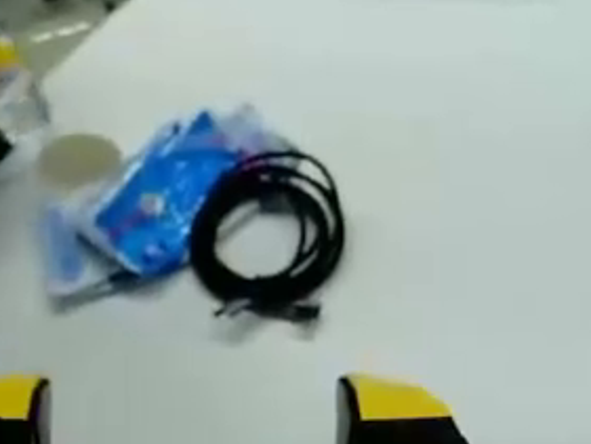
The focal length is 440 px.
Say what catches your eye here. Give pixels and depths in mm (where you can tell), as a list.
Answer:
- blue packet (162,190): 320 mm
- white table (579,89)

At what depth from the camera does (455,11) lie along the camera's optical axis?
1.489ft

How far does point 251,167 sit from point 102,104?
28.0 cm

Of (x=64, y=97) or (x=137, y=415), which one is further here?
(x=64, y=97)

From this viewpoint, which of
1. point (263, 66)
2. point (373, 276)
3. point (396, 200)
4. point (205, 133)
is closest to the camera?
point (373, 276)

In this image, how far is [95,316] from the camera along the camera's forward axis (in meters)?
0.286

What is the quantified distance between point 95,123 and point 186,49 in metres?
0.159

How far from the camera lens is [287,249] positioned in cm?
29.5

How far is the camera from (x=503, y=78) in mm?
361

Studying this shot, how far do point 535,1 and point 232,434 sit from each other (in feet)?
1.772

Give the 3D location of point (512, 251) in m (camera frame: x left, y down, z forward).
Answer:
(-0.137, 0.020, 0.256)

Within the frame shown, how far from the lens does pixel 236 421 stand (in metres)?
0.224

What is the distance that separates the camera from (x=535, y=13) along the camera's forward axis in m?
0.420

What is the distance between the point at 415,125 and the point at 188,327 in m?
0.229

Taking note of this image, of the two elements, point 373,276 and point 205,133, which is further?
point 205,133

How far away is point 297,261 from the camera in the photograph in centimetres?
27.0

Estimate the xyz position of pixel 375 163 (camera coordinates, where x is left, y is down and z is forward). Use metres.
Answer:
(-0.061, -0.043, 0.330)

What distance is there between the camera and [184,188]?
0.324 meters
